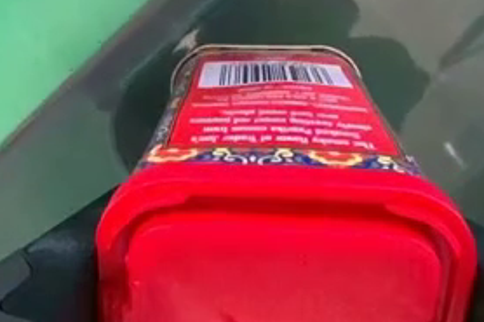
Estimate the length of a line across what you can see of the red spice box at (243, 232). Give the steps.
Actual size: about 4.6 cm
Edge pixels: (98, 232), (467, 232)
Apparent size = 467 - 98 = 369 px
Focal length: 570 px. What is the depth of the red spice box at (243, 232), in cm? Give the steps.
Depth = focal length * actual size / apparent size = 570 * 4.6 / 369 = 7.1 cm
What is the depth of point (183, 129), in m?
0.091
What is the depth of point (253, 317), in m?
0.071
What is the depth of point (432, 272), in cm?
6.9
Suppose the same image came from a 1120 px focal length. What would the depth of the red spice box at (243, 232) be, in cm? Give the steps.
Depth = focal length * actual size / apparent size = 1120 * 4.6 / 369 = 14.0 cm
